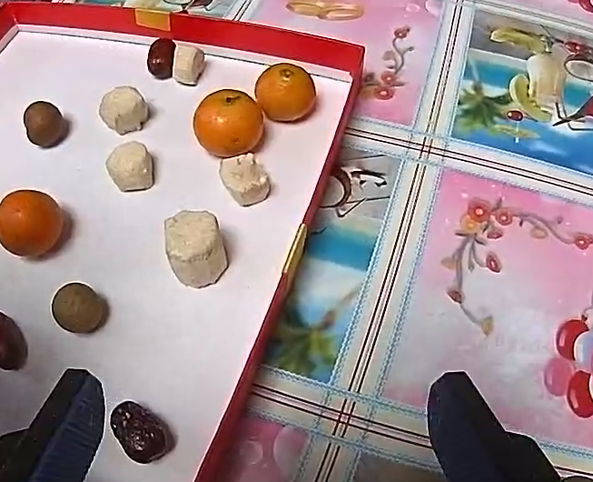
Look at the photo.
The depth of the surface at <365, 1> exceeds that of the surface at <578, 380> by 5.7 in.
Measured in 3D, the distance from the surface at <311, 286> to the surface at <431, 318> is 2.2 in.
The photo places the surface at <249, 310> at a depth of 9.6 in.
